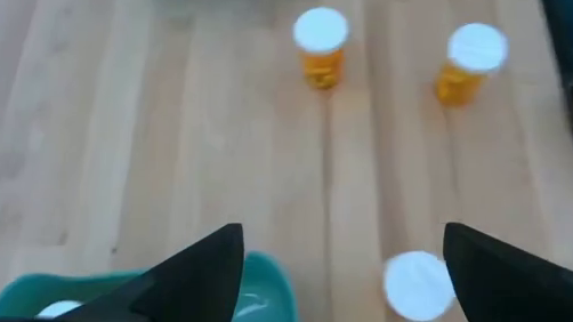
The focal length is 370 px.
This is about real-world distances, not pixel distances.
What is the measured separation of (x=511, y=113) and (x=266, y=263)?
269 millimetres

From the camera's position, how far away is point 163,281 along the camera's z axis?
72 mm

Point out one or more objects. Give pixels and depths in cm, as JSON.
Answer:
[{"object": "loose bottle", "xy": [418, 286], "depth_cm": 23.0}]

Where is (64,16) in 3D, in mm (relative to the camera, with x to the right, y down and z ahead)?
(-250, -163, 440)

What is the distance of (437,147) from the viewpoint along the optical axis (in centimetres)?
33.1

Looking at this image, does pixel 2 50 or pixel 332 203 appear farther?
pixel 2 50

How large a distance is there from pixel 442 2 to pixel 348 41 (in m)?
0.112

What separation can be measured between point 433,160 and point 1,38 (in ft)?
1.583

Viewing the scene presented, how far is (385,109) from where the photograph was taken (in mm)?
352

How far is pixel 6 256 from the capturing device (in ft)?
1.124

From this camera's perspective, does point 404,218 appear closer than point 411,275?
No

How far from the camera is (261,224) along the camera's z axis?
0.325 m

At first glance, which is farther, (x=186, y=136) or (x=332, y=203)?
(x=186, y=136)

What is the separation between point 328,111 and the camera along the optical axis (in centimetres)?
35.8

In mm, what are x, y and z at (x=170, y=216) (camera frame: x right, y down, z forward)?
(-103, 50, 338)

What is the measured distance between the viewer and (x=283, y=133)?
13.98 inches

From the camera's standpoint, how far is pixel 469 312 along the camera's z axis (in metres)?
0.088

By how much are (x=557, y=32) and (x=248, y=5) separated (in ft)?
1.066
